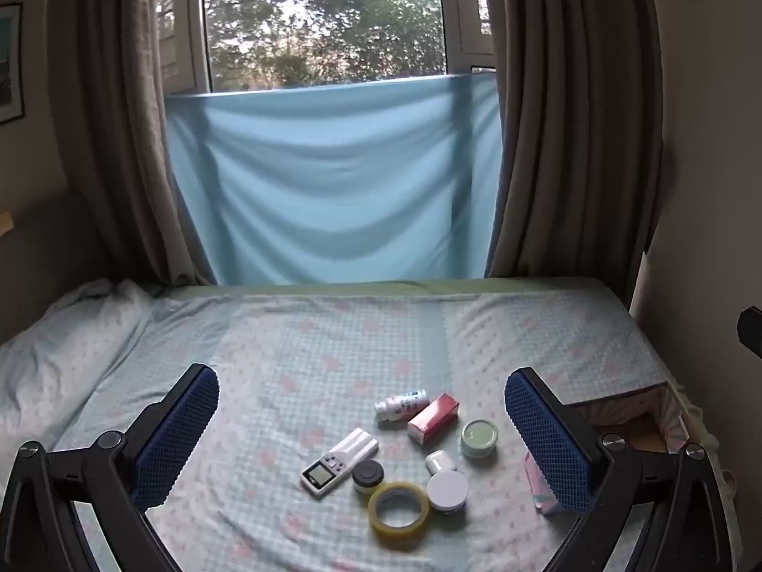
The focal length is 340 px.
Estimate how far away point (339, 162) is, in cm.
113.2
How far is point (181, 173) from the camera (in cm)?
117.1
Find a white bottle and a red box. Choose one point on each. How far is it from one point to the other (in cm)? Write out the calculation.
White bottle: at (401, 405), depth ≈ 62.9 cm
Red box: at (433, 419), depth ≈ 59.5 cm
Difference across the image ≈ 6.1 cm
Depth difference = 62.9 - 59.5 = 3.4 cm
Distance = √(difference across the image² + depth difference²) = √(6.1² + 3.4²) = 7.0 cm
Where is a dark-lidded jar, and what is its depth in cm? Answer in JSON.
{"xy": [367, 476], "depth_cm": 49.4}
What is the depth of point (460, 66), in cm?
95.0
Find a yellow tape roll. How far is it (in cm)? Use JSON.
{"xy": [398, 509], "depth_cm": 47.4}
